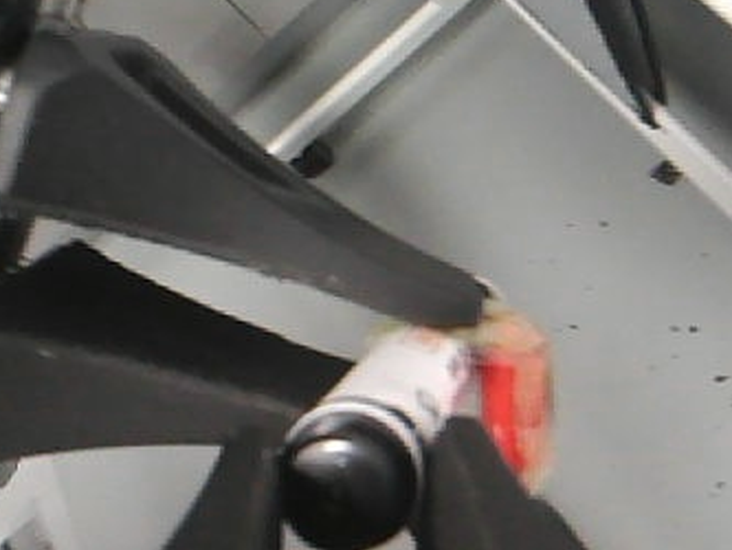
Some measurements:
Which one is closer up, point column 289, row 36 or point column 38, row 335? point column 38, row 335
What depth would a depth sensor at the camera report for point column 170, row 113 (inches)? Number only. 5.7
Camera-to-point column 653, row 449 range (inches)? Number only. 42.8
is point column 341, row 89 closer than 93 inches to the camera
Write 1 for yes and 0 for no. 1
